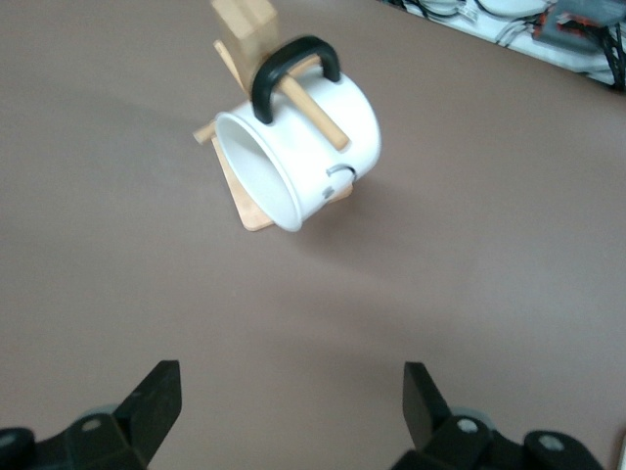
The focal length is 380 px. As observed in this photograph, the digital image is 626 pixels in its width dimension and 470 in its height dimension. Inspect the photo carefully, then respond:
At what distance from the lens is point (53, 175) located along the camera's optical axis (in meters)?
0.52

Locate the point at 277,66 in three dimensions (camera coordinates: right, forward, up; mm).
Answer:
(-22, 210, 96)

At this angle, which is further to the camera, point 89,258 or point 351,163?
point 89,258

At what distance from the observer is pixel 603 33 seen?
0.50m

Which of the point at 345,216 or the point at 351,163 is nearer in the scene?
the point at 351,163

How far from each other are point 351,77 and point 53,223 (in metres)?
0.47

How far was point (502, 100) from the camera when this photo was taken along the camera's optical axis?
21.56 inches

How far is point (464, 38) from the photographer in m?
0.55

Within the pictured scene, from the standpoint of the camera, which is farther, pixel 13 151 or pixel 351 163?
pixel 13 151

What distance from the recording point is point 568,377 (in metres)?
0.54

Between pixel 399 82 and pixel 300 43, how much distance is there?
0.37m

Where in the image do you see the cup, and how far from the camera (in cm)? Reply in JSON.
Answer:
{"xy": [313, 148], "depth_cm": 24.0}

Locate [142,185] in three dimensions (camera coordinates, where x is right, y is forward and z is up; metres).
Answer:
(-0.243, 0.528, 0.075)

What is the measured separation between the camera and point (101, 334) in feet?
1.71

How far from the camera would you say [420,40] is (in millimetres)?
545

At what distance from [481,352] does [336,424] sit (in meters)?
0.23

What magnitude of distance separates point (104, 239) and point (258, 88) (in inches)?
16.26

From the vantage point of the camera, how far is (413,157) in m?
0.54
